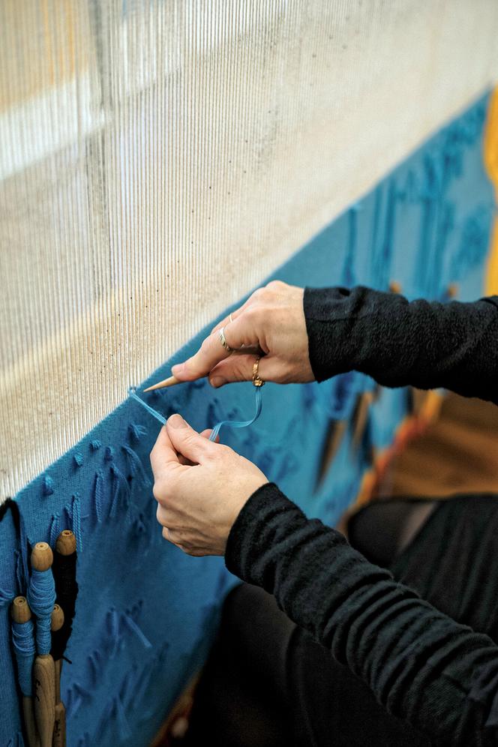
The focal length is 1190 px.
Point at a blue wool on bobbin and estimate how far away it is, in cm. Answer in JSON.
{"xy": [42, 606], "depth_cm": 93.5}
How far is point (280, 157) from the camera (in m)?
1.160
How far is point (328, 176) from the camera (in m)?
1.289
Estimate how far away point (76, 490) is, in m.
0.976
